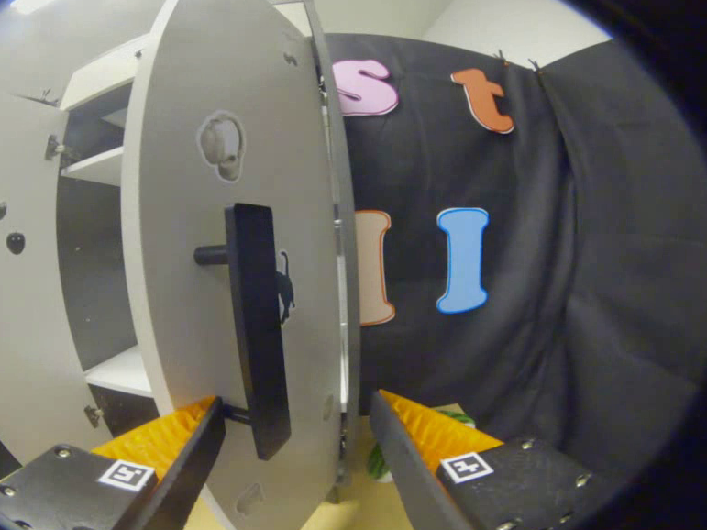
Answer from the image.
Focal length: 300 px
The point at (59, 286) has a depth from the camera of 31.0 cm.
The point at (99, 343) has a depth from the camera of 40.3 cm.
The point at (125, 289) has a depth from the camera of 51.2 cm.
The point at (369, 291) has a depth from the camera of 71.1 cm.
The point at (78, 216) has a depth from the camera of 37.4 cm.
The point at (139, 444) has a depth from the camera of 6.9 cm.
